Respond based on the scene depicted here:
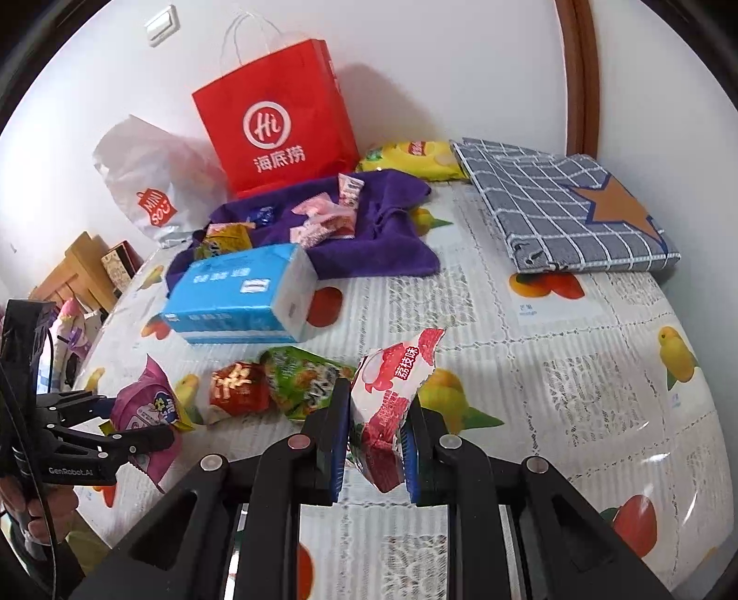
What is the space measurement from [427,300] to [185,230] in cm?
51.8

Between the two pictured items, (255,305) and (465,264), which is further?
(465,264)

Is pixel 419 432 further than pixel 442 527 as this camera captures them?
No

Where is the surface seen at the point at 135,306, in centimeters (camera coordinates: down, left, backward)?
(0.4, 42.7, -39.5)

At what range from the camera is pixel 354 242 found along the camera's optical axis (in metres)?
0.284

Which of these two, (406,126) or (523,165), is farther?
(406,126)

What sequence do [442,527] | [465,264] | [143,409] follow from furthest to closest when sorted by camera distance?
[465,264]
[143,409]
[442,527]

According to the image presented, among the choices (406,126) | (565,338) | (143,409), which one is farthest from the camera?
(406,126)

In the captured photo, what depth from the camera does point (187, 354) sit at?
27.9 cm

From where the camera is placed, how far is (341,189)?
0.395 metres

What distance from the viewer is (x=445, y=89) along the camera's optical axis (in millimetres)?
416

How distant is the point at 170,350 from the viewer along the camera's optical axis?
29.2 centimetres

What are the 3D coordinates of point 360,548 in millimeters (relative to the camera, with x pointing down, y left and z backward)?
(154, 6, -129)

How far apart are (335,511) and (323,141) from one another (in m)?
0.458

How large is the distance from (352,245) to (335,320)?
0.077m

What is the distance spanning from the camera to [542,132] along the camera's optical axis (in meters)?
0.438

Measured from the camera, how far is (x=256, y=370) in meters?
0.224

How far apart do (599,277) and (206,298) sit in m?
0.400

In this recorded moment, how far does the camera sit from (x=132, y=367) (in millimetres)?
287

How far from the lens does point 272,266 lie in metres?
0.249

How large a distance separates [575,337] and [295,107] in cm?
46.1

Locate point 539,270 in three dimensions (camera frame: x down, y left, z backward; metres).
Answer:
(-0.030, -0.162, -0.237)

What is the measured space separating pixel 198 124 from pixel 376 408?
68.1cm
